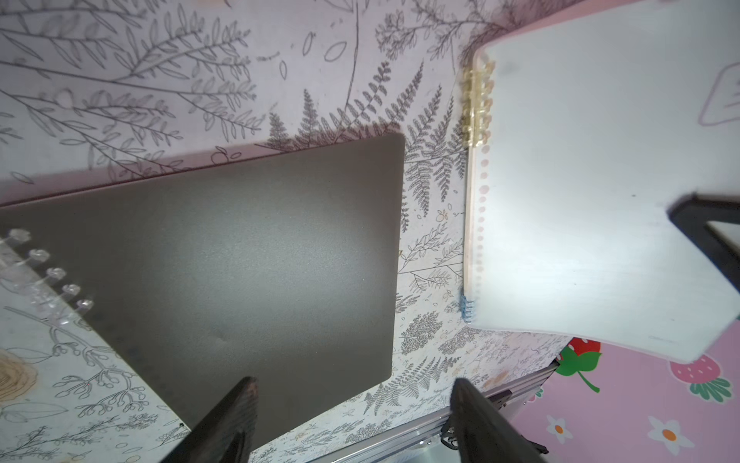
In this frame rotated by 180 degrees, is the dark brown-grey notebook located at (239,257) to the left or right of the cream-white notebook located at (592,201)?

Right

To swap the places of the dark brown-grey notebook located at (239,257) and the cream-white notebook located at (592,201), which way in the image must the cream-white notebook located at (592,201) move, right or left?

Left

